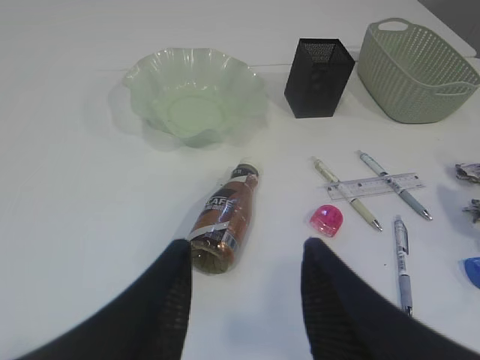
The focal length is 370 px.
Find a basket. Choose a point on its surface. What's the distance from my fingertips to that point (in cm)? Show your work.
Where the fingertips would meet: pixel (247, 264), depth ≈ 12.0 cm
Basket: pixel (418, 60), depth ≈ 76.2 cm
Forward = object depth − fingertip depth = 76.2 − 12.0 = 64.2 cm
Right of the fingertips ≈ 36.2 cm
Down from the fingertips ≈ -25.2 cm
Distance = √(forward² + right² + down²) = √(64.2² + 36.2² + (-25.2)²) = 77.9 cm
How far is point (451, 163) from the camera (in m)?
0.616
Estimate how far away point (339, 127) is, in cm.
63.7
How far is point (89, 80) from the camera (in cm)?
61.9
